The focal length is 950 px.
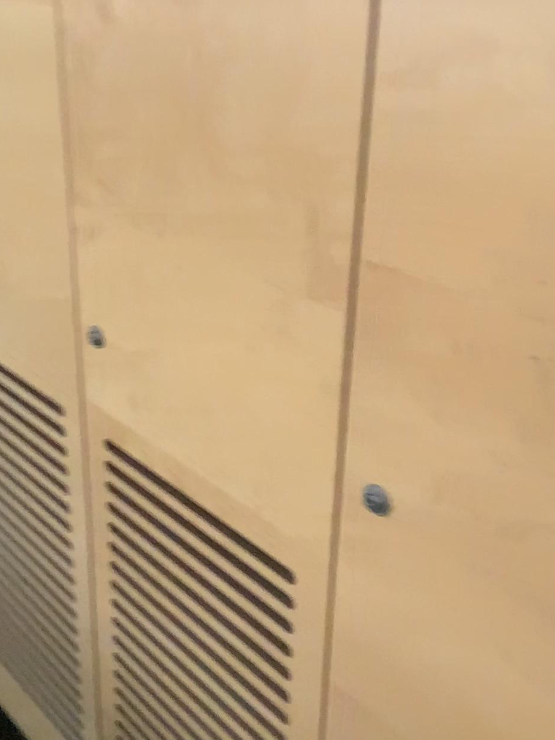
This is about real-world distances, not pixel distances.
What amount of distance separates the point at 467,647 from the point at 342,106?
522 millimetres

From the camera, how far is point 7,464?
174 centimetres

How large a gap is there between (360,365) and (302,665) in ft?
1.47

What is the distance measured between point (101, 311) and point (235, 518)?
0.35 metres

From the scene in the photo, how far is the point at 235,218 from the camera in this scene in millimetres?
1015

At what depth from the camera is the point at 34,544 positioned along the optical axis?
5.74ft

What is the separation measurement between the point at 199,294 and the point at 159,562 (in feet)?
1.57

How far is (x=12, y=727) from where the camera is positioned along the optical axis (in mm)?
1994

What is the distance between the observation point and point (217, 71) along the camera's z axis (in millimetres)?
971

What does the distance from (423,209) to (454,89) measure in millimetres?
106

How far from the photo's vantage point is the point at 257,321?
1030mm

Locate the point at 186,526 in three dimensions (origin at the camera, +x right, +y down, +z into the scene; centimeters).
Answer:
(-13, 22, 130)

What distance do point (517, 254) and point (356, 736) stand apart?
63 cm

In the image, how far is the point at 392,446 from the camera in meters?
0.93

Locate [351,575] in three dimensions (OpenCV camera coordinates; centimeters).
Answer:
(8, 22, 102)

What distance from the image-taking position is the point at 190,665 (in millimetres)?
1399

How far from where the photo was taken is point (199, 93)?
39.5 inches

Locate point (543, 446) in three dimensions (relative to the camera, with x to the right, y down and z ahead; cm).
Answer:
(22, 6, 79)
